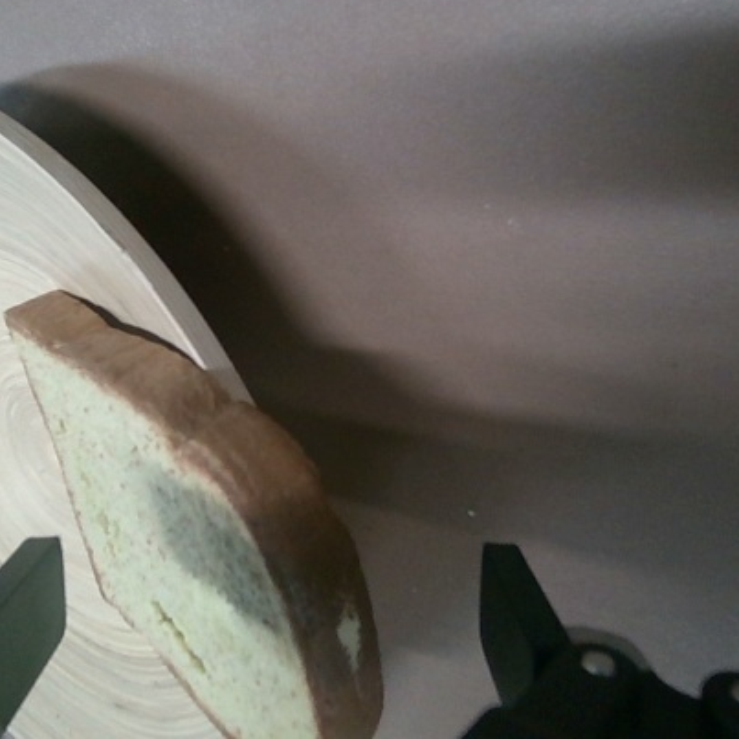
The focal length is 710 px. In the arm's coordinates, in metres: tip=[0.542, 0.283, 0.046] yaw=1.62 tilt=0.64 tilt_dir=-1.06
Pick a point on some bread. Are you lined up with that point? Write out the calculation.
Bread: at (217, 529)
Where the gripper would land if lowered straight down: (278, 560)
Gap right in the image ≈ -0.005 m
Gap up in the image ≈ 0.017 m
Image right, in the arm's axes = (cos(yaw), sin(yaw)) = (cos(1.62), sin(1.62)) = (-0.049, 0.999)
Image up, in the arm's axes = (-sin(yaw), cos(yaw)) = (-0.999, -0.049)
Move = gap right × image right + gap up × image up = -0.005 × (-0.049, 0.999) + 0.017 × (-0.999, -0.049) = (-0.017, -0.006) m
Goal = tip + move = (0.542, 0.283) + (-0.017, -0.006) = (0.525, 0.277) m
Distance to move = √((-0.017)² + (-0.006)²) = 0.018 m
Lined up (within 0.02 m)? 0.018 < 0.02, so yes
